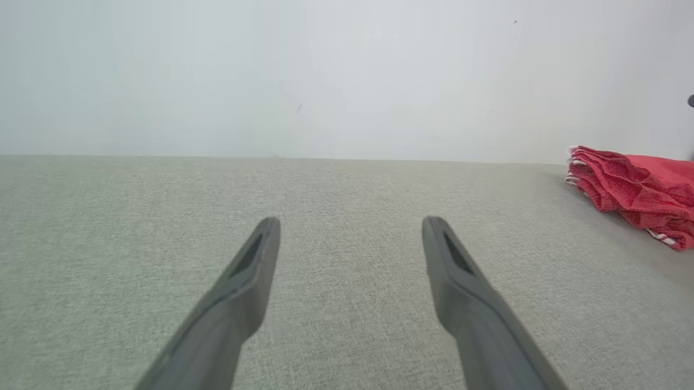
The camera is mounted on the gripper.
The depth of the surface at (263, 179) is 0.312 m.
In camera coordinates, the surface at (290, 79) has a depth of 0.515 m.
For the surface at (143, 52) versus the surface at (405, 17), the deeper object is the surface at (405, 17).
